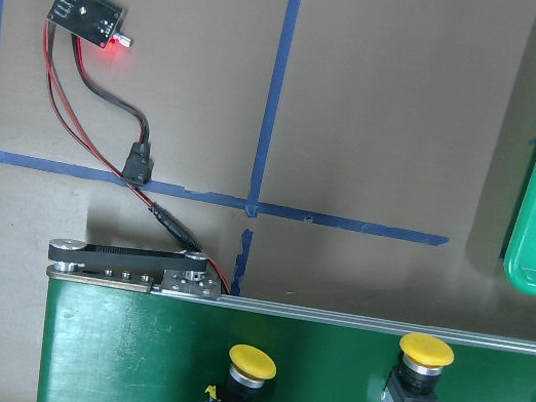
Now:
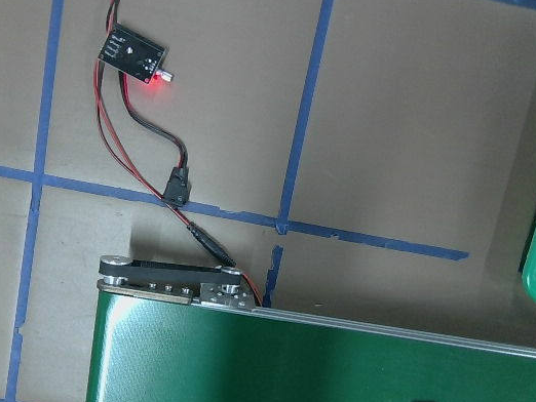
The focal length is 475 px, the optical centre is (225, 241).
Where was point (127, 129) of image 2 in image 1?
[82, 100]
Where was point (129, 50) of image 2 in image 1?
[83, 10]
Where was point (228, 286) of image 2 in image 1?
[192, 273]
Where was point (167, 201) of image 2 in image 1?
[127, 180]
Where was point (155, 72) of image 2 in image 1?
[112, 35]
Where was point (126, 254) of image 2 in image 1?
[82, 238]
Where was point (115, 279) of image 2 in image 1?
[67, 265]
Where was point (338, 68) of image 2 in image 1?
[313, 36]
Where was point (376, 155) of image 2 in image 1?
[353, 132]
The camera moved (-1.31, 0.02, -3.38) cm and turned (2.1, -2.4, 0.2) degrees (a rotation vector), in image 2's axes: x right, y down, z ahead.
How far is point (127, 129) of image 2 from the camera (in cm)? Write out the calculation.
Same point in image 1: (82, 100)
Lens distortion: small
Corrected for the turn = (82, 100) rotated by (-2.1, 2.4, -0.2) degrees = (104, 121)
Disparity in x = 104 - 127 = -23 px
Pixels from centre = 104 - 225 = -121 px
Depth = (focal length · move right - pixels from centre · move ahead) / disparity = (475 · (-1.31) - (-121) · (-3.38)) / (-23) = (-622.25 - 408.98) / (-23) = -1031.23 / (-23) = 44.8 cm
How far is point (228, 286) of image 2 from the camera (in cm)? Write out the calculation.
Same point in image 1: (192, 273)
Lens distortion: small
Corrected for the turn = (192, 273) rotated by (-2.1, 2.4, -0.2) degrees = (212, 291)
Disparity in x = 212 - 228 = -16 px
Pixels from centre = 212 - 225 = -13 px
Depth = (focal length · move right - pixels from centre · move ahead) / disparity = (475 · (-1.31) - (-13) · (-3.38)) / (-16) = (-622.25 - 43.94) / (-16) = -666.19 / (-16) = 41.6 cm
